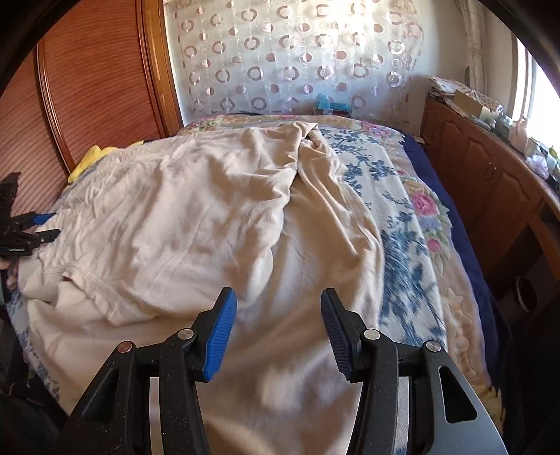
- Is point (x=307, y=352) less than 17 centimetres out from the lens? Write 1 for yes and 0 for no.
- 1
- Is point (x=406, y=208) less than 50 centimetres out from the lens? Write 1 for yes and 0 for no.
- 1
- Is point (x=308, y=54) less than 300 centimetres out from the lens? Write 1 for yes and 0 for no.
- 1
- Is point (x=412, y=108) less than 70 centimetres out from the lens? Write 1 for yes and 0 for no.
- 0
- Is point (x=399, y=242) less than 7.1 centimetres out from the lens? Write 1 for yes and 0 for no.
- 0
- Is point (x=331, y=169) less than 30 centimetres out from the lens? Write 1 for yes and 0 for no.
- 1
